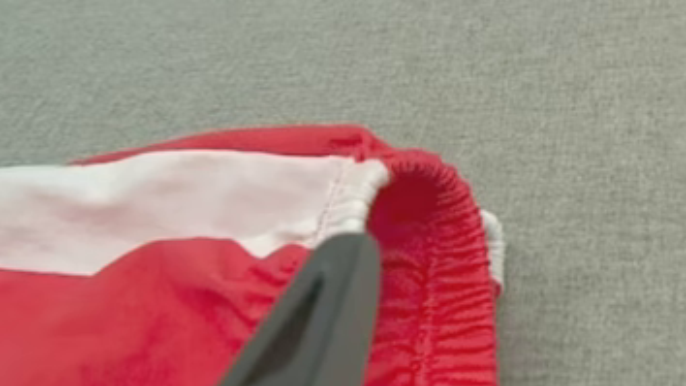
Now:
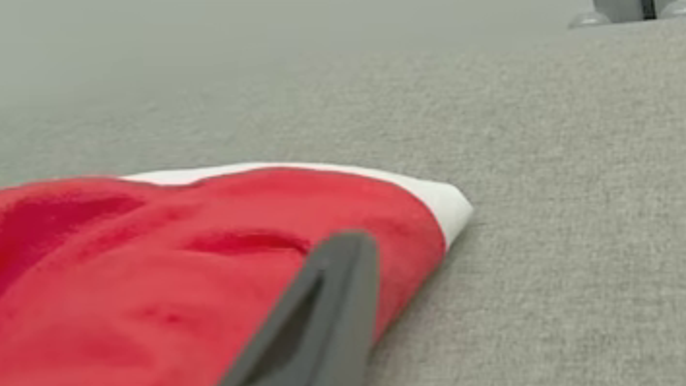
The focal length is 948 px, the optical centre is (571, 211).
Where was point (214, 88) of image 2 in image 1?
out of view
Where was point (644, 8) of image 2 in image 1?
out of view
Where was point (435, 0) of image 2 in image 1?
out of view
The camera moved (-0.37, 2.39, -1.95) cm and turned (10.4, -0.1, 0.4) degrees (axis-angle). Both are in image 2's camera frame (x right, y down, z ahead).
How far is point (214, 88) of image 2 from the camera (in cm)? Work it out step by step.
Match in image 1: out of view, so can't triangulate
Depth by eye ~ 43.5 cm
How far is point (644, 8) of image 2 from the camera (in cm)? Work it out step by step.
Match in image 1: out of view, so can't triangulate
Depth by eye ~ 71.0 cm
